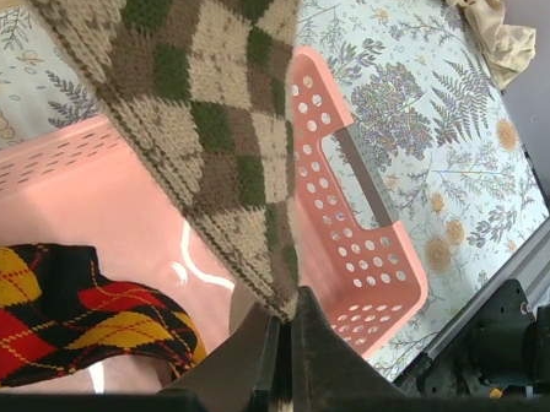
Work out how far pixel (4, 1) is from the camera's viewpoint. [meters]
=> Its depth is about 0.340 meters.
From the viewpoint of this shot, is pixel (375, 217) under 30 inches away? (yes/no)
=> Yes.
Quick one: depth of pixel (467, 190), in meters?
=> 0.586 meters from the camera.
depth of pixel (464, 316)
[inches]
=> I'd estimate 21.2 inches.
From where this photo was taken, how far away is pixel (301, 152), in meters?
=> About 0.422 meters.
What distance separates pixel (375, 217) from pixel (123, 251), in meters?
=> Estimated: 0.195 meters.
